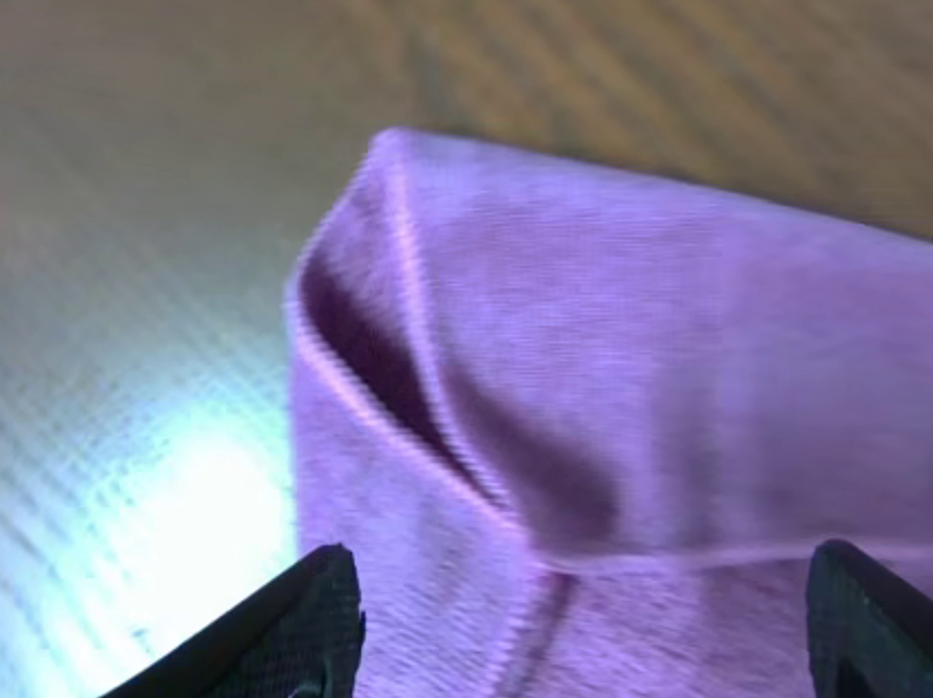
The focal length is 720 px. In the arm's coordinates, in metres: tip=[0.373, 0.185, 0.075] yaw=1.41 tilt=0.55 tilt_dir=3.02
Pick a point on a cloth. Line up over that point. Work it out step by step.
Cloth: at (652, 380)
Where the gripper would land: (584, 518)
Offset right in the image ≈ 0.017 m
Offset up in the image ≈ 0.034 m
Image right, in the arm's axes = (cos(yaw), sin(yaw)) = (cos(1.41), sin(1.41)) = (0.160, 0.987)
Image up, in the arm's axes = (-sin(yaw), cos(yaw)) = (-0.987, 0.160)
Move = offset right · image right + offset up · image up = 0.017 · (0.160, 0.987) + 0.034 · (-0.987, 0.160) = (-0.031, 0.022) m
Goal = tip + move = (0.373, 0.185) + (-0.031, 0.022) = (0.342, 0.207) m
Distance to move = √((-0.031)² + 0.022²) = 0.038 m
Lined up to begin with (within 0.02 m)? 0.038 ≥ 0.02, so no
